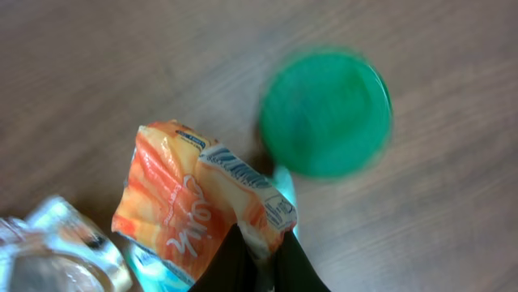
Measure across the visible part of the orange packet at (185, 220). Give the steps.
True size ≈ 5.3 cm
Opposite edges: (160, 257), (232, 154)
Size in pixels = √((232 - 160)² + (257 - 154)²) = 126 px
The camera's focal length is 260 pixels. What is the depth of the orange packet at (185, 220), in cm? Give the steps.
Distance from the camera = focal length × true size / size in pixels = 260 × 5.3 / 126 = 10.9 cm
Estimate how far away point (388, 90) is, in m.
0.21
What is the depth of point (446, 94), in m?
0.21
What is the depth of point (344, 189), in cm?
21.2
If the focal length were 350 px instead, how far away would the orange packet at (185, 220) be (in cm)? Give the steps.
Distance from the camera = focal length × true size / size in pixels = 350 × 5.3 / 126 = 14.7 cm
